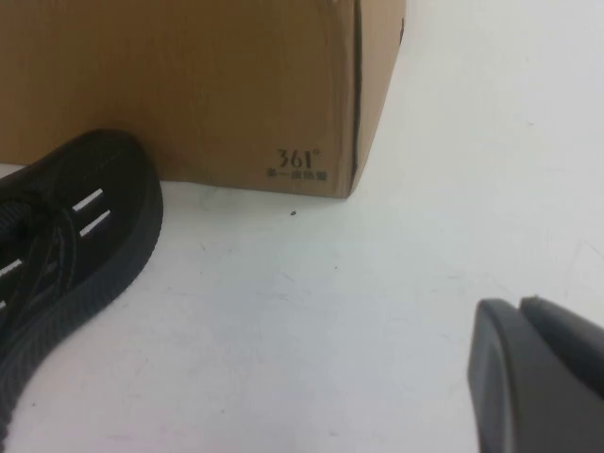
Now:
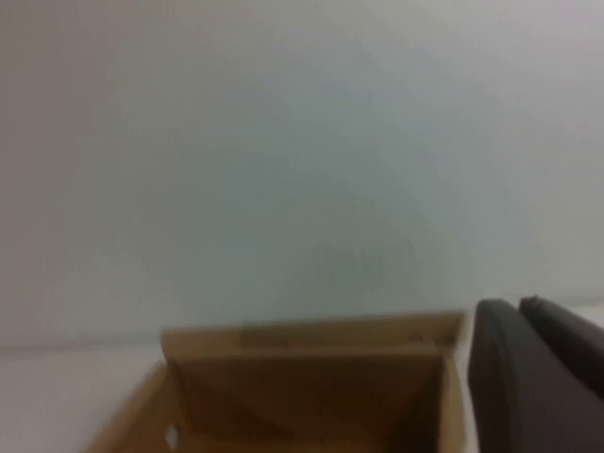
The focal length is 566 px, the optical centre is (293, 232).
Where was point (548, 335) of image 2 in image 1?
on the gripper
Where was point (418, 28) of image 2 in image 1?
out of view
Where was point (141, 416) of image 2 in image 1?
out of view
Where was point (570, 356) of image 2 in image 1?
on the gripper
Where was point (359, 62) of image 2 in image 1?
out of view
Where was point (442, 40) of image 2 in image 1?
out of view
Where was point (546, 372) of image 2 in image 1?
on the gripper
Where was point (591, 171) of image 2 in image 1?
out of view
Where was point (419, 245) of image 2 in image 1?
out of view
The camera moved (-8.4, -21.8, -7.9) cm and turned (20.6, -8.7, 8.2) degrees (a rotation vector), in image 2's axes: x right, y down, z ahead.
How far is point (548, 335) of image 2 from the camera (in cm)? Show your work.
Same point in image 1: it moves with the camera, so can't triangulate
Depth by eye ≈ 9.8 cm
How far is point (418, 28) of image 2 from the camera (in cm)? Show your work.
Same point in image 1: out of view, so can't triangulate
Depth by eye ≈ 58.5 cm
